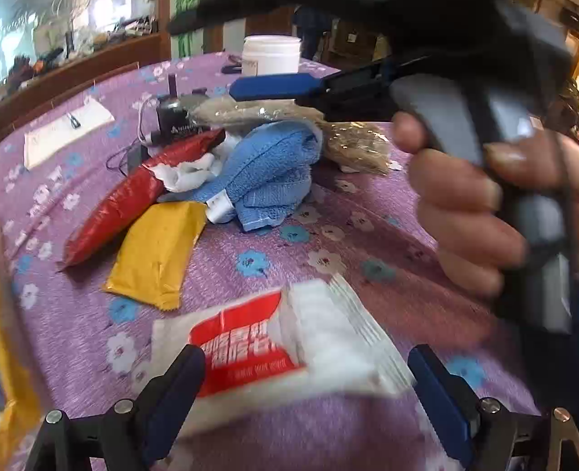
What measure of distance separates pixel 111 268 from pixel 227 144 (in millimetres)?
132

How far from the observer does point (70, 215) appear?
0.700 feet

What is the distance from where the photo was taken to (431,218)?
104 mm

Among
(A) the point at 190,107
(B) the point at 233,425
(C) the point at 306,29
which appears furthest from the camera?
(C) the point at 306,29

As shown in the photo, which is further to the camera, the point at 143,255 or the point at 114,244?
the point at 114,244

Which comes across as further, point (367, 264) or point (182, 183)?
point (367, 264)

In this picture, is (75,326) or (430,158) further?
(75,326)

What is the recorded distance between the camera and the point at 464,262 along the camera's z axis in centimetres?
9.5

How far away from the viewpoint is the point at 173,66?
1.800ft

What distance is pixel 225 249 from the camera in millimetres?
192

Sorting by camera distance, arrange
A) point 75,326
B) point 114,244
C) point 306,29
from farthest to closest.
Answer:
point 306,29
point 114,244
point 75,326

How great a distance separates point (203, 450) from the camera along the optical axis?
0.340 ft

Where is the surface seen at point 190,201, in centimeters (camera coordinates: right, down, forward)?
(-6.8, -2.4, 18.2)

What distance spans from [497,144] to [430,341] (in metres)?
0.125

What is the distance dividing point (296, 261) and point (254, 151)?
8.1cm

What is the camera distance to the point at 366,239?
0.208 m

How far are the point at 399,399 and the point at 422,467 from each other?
0.044 m

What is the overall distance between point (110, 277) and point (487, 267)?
214 millimetres

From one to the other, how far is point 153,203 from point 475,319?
0.805 ft

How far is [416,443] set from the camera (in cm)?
10.7

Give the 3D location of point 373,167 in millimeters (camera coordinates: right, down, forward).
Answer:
(71, -59, 226)

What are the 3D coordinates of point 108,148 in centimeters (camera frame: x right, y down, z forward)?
(-22.9, -11.6, 28.6)

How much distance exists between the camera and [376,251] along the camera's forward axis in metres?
0.200
